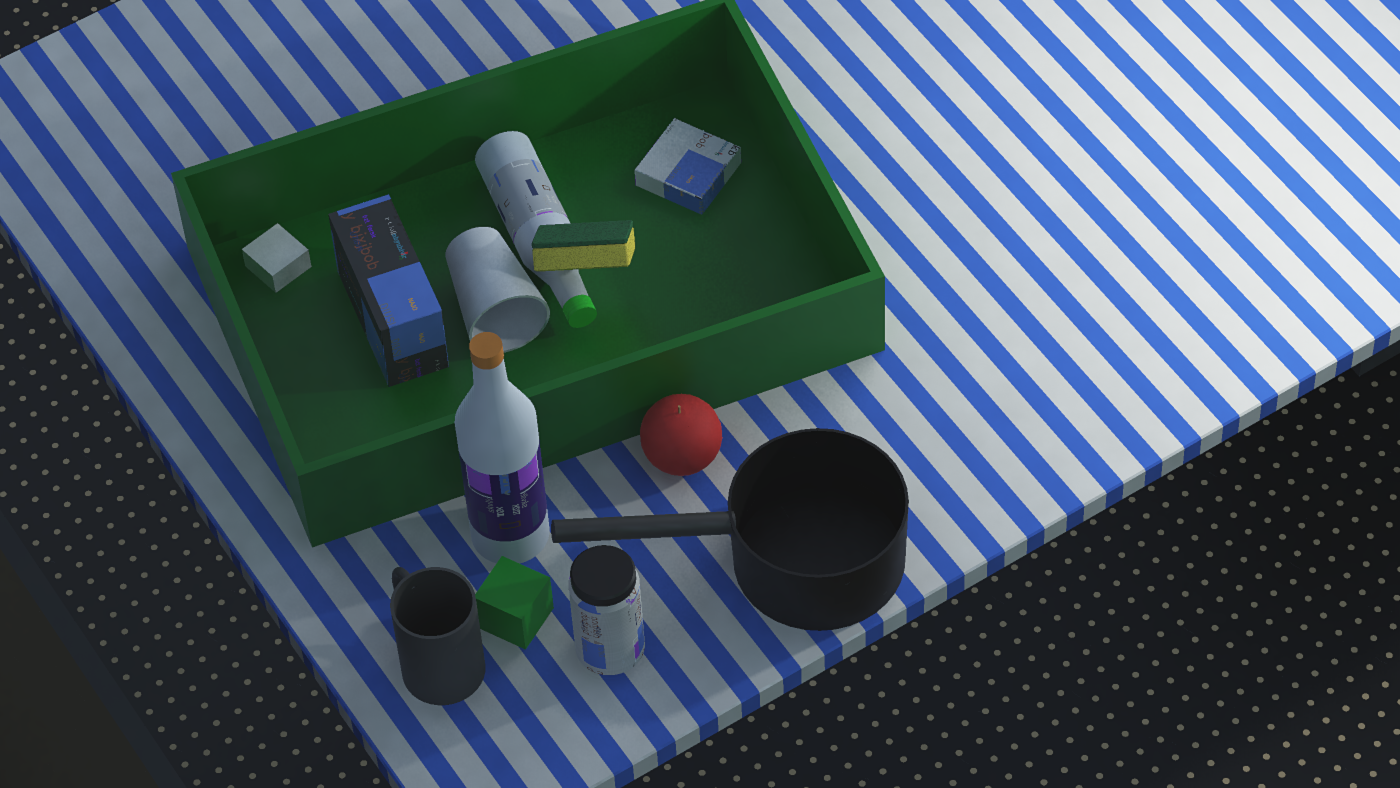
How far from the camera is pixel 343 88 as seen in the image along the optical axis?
427.1cm

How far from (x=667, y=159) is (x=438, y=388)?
1.145 ft

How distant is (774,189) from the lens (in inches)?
164.02

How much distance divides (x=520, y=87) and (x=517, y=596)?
594 mm

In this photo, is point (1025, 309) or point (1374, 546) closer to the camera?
point (1025, 309)

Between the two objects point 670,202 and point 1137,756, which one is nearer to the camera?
point 670,202

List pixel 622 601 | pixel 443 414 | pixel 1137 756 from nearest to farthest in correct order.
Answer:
pixel 622 601, pixel 443 414, pixel 1137 756

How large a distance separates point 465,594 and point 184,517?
1.28 metres

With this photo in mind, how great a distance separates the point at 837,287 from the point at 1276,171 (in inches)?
20.47

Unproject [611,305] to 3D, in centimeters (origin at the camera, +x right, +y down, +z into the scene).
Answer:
(-8.9, -8.9, 408.6)

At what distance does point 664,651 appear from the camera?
12.615 ft

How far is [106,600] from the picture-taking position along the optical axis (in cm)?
492.2

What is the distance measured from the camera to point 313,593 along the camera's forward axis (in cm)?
389.8

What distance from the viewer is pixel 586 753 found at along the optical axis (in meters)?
3.78

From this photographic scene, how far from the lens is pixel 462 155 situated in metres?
4.19

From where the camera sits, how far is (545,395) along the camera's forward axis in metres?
3.88

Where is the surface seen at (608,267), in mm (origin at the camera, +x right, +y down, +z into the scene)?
(-90, -124, 4000)
